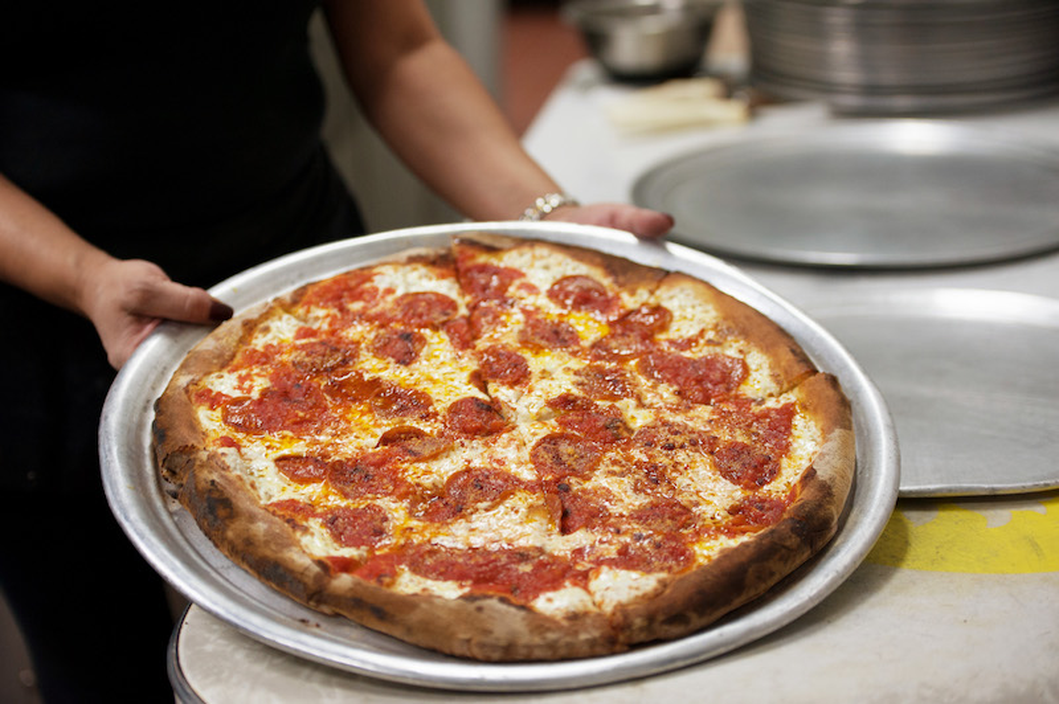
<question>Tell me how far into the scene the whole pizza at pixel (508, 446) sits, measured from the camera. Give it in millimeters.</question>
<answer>933</answer>
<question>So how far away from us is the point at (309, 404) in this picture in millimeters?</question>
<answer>969</answer>
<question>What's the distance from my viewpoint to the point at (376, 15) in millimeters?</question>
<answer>1245</answer>
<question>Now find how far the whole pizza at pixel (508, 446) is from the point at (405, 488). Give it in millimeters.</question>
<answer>76</answer>
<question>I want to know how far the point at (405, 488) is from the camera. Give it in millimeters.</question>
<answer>892</answer>
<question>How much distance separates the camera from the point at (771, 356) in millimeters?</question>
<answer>997</answer>
